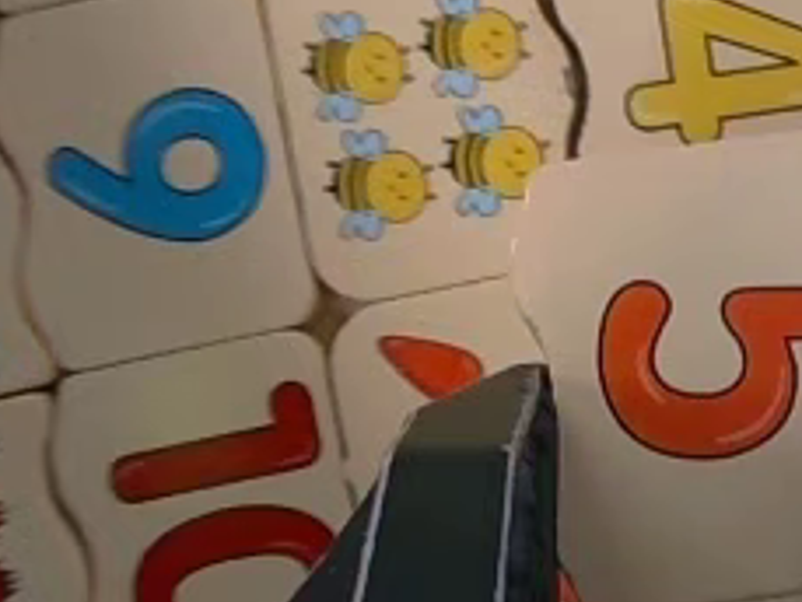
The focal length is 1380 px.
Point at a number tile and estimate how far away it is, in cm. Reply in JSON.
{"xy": [705, 285], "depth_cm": 10.3}
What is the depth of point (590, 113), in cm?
13.4
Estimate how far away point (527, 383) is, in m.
0.099
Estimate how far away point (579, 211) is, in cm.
10.5
